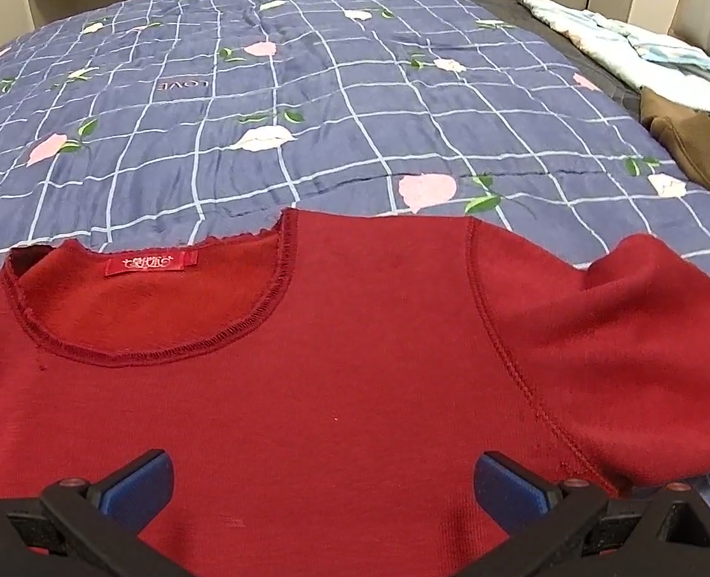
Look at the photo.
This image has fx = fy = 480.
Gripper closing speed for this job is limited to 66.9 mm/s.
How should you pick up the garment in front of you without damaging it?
Pinch the fabric gently and lift slowly, avoiding tugging on the worn neckline.

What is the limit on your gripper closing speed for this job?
66.9 mm/s

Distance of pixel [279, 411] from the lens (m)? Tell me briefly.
It's about 0.206 m away.

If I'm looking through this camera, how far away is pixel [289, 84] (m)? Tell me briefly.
Looks like 0.473 m.

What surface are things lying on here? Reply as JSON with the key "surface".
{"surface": "patterned quilt"}

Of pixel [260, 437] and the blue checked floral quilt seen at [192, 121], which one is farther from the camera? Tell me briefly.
The blue checked floral quilt seen at [192, 121] is further away.

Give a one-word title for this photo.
Laundry

